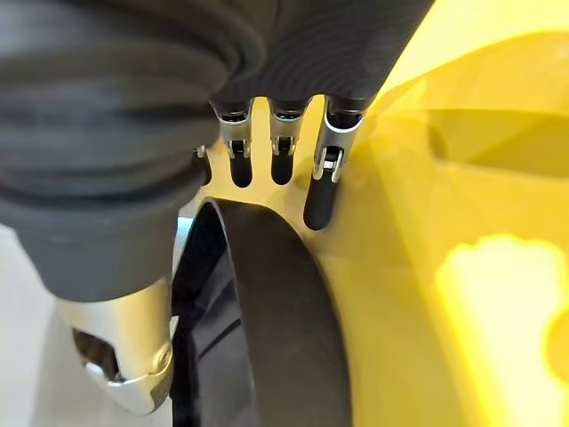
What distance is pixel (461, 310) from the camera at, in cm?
10.8 cm
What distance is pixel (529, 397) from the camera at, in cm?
8.9 cm
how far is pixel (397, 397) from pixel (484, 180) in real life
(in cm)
9.3 cm
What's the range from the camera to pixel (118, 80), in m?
0.040 m
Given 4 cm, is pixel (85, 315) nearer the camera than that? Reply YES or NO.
NO
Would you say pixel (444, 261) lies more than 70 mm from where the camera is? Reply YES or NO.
YES
